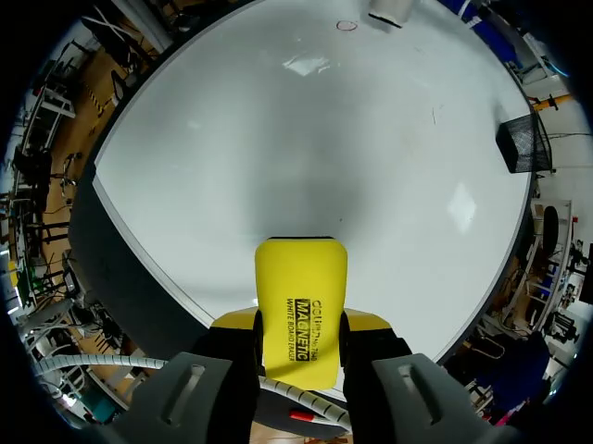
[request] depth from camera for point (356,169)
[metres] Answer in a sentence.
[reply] Seen from the camera, point (356,169) lies at a depth of 0.166 meters.
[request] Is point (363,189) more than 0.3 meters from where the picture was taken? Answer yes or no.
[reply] no
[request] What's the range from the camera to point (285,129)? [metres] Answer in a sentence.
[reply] The distance from the camera to point (285,129) comes out to 0.160 meters.
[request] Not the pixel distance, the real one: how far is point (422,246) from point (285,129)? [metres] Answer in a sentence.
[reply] The 3D distance between point (422,246) and point (285,129) comes to 0.179 meters.
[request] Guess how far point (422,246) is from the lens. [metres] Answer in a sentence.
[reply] The z-distance from the camera to point (422,246) is 0.176 meters.
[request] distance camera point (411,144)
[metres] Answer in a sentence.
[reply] From the viewpoint of this photo, point (411,144) is 0.166 meters away.
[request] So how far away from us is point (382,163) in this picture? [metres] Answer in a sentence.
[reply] The estimated depth of point (382,163) from the camera is 0.167 meters.
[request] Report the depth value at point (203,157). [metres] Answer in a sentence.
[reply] The range from the camera to point (203,157) is 0.159 meters.
